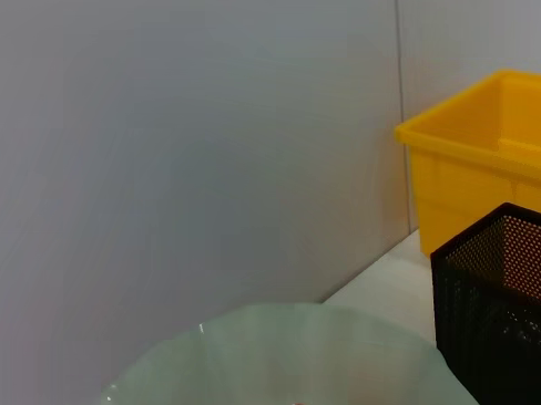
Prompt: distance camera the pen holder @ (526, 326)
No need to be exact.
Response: 34 centimetres

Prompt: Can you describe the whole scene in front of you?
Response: I see a pale, wavy-edged dish or bowl at the bottom of the view, in front of a plain light grey wall. To the right, a black mesh container stands in front of a yellow plastic bin on a white surface.

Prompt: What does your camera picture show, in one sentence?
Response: It shows a pale green-white dish with a wavy rim, a black mesh holder and a yellow plastic bin beside a light grey wall.

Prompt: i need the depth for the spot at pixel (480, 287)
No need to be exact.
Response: 35 centimetres

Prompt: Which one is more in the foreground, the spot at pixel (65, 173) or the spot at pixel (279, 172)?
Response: the spot at pixel (65, 173)

